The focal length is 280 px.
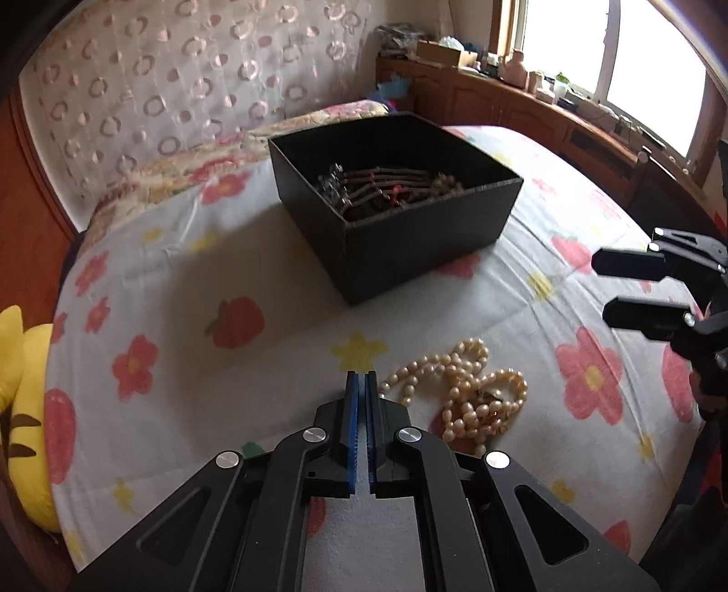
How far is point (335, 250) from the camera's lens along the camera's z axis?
13.2 cm

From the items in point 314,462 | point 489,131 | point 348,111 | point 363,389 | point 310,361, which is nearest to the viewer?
point 314,462

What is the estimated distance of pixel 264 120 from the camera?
1.529 meters

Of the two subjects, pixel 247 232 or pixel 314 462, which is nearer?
pixel 314 462

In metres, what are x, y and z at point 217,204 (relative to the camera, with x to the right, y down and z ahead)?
(-0.131, -0.095, 0.215)

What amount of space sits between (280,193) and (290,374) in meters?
0.143

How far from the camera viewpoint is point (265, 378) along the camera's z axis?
131mm

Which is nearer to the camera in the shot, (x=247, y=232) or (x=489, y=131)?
(x=247, y=232)

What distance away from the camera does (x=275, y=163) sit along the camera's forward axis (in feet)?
0.561

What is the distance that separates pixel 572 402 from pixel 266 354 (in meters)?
0.173

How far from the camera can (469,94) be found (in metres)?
1.126

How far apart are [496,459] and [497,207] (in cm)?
14.4

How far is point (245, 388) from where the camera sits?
128 millimetres

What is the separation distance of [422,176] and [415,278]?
8.8 centimetres

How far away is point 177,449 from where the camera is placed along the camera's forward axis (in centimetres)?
10.7

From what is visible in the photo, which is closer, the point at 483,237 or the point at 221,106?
the point at 483,237

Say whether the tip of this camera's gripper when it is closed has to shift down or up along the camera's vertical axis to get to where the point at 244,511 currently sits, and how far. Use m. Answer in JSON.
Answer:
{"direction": "down", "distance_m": 0.018}

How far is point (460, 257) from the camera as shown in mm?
176

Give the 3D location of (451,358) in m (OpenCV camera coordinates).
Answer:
(0.044, 0.024, 0.134)

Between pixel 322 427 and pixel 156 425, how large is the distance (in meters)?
0.108

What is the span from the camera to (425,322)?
5.91 inches

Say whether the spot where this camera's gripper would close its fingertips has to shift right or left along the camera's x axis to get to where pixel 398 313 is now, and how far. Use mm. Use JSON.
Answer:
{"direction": "right", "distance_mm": 19}

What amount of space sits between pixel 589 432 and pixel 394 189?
0.640 feet

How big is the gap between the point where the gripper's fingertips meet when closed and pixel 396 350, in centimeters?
2.4

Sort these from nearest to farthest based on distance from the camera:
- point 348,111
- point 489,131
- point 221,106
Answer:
point 489,131
point 348,111
point 221,106

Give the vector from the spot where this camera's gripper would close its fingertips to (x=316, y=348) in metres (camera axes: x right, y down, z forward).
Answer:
(-0.024, -0.015, 0.011)

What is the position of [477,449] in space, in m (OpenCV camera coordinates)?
(0.052, 0.064, 0.111)
